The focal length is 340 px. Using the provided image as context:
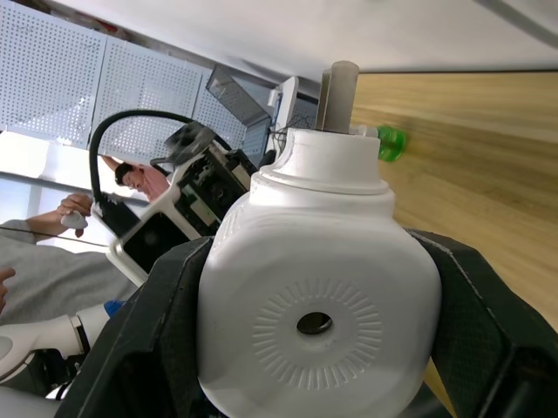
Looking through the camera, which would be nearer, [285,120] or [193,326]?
[193,326]

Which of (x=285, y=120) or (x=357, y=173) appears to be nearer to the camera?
(x=357, y=173)

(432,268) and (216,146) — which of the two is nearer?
(432,268)

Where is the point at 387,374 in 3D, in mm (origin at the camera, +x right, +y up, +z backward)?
(26, -40, -80)

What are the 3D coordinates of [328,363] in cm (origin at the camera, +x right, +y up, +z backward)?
(1.2, -3.7, -8.0)

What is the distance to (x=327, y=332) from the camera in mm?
80

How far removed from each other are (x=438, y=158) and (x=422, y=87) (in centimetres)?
11.2

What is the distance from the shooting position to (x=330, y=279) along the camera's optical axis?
0.074 meters

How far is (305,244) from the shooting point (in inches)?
2.84

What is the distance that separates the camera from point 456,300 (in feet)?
0.240

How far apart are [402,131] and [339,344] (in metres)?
0.416

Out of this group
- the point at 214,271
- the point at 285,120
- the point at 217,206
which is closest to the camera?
the point at 214,271

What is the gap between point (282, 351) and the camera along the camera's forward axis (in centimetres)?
7.9

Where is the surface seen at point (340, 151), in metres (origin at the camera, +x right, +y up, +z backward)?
(0.013, 0.012, -0.075)

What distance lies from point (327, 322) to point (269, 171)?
0.126ft

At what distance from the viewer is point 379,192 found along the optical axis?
0.078 meters

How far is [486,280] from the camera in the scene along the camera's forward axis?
68 millimetres

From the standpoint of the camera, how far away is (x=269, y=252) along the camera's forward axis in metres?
0.072

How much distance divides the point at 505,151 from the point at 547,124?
3.8cm

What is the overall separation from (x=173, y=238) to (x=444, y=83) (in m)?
0.356

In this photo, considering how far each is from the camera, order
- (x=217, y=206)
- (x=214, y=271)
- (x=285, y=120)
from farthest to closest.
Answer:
(x=285, y=120), (x=217, y=206), (x=214, y=271)

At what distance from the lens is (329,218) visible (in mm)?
75
